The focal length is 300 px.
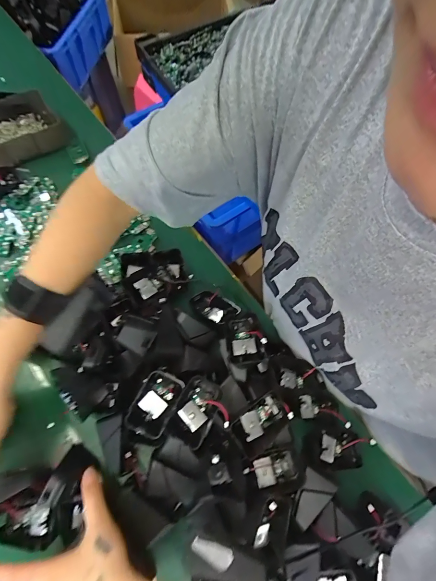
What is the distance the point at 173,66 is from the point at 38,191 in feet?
1.626

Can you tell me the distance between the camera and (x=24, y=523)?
1.092 ft

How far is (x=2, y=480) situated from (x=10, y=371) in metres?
0.131

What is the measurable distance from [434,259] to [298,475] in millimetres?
300

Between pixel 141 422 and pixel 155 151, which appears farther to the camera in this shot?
pixel 141 422

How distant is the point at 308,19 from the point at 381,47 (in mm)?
49

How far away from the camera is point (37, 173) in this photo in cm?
50.7

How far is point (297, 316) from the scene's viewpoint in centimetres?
31.1

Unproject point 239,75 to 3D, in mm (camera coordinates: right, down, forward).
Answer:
(16, -156, 216)

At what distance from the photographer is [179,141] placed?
252 mm

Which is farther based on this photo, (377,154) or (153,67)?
(153,67)

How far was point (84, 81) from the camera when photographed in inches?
48.71

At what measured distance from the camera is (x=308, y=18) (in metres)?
0.186

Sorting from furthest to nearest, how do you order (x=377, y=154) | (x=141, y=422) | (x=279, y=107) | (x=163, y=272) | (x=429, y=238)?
(x=163, y=272), (x=141, y=422), (x=279, y=107), (x=377, y=154), (x=429, y=238)

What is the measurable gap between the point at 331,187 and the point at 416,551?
29.4cm

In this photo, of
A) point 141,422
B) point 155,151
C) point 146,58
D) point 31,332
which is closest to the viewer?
point 155,151

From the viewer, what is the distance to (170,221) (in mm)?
339

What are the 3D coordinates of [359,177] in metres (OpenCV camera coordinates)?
(0.093, -0.074, 0.195)

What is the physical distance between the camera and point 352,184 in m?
0.199

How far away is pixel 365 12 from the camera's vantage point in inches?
6.90

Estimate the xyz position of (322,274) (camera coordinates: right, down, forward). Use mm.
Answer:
(91, -14, 259)

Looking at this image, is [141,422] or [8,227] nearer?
[141,422]

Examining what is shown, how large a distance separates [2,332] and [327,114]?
0.327m
